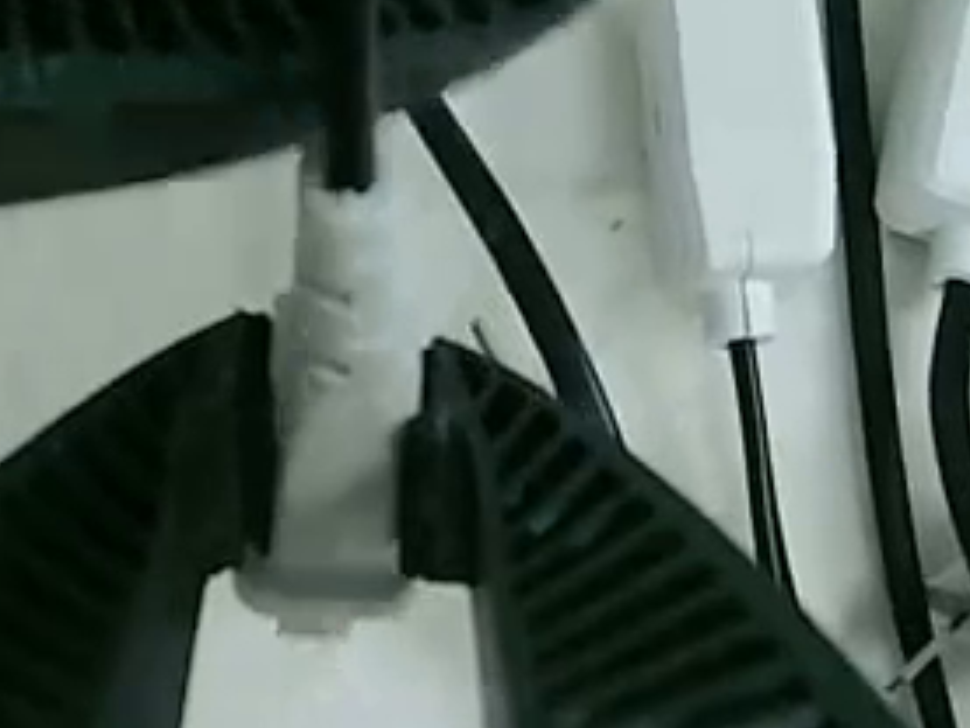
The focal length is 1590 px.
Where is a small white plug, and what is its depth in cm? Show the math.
Pixel: (730, 22)
Endpoints: (651, 138), (832, 123)
Size in the image = √((832 − 651)² + (138 − 123)²) = 182 px
True size ≈ 2.5 cm
Depth = focal length × true size ÷ size in the image = 1590 × 2.5 ÷ 182 = 21.8 cm
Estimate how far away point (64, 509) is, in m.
0.108
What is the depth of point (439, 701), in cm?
20.9
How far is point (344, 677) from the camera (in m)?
0.209
